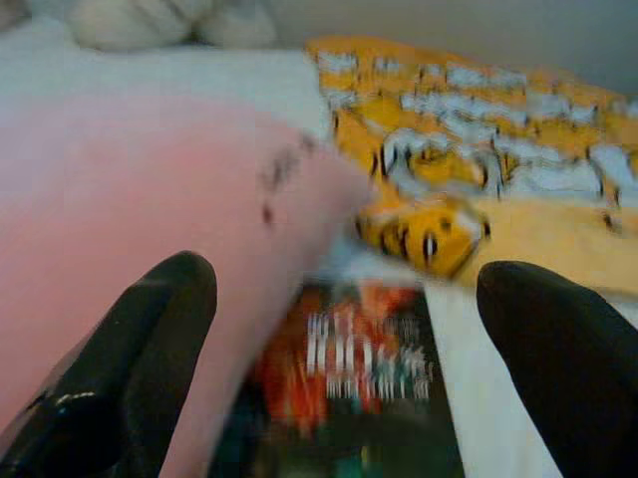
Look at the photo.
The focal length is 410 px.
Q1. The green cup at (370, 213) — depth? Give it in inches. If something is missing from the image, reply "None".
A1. None

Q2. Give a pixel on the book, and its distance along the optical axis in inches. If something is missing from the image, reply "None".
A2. (349, 389), 9.4 inches

